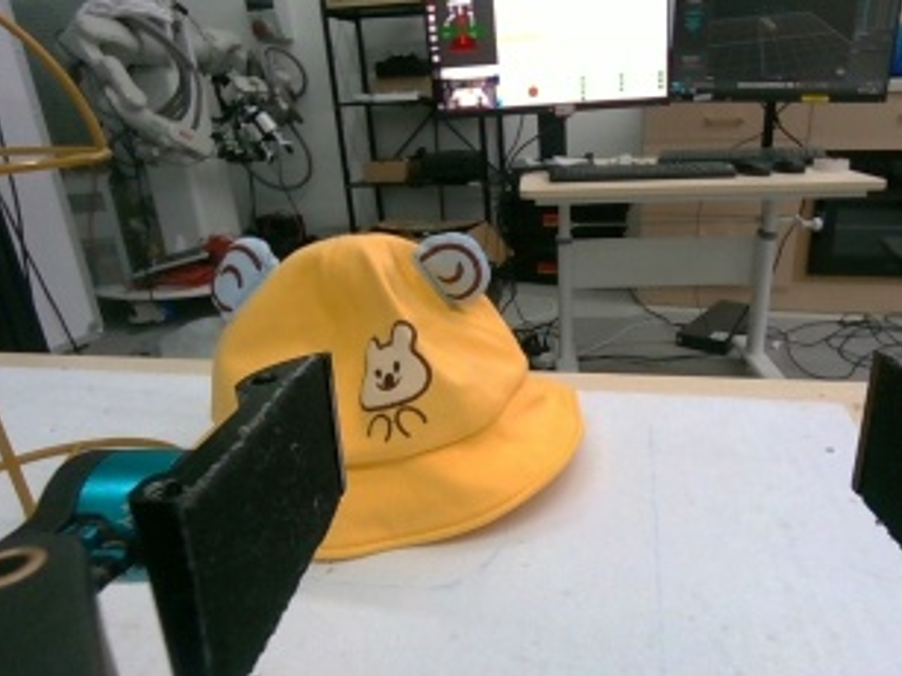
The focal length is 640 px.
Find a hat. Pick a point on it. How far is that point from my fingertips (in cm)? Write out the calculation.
Where the fingertips would meet: at (582, 389), depth ~ 11.2 cm
Hat: at (459, 424), depth ~ 30.5 cm
Forward = object depth - fingertip depth = 30.5 - 11.2 = 19.3 cm
Right of the fingertips ~ -4.3 cm
Down from the fingertips ~ 2.8 cm
Straight-line distance = sqrt(forward**2 + right**2 + down**2) = sqrt(19.3**2 + (-4.3)**2 + 2.8**2) = 20.0 cm
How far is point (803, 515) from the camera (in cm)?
31.4
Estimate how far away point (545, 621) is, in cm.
25.7
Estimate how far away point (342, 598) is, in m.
0.27
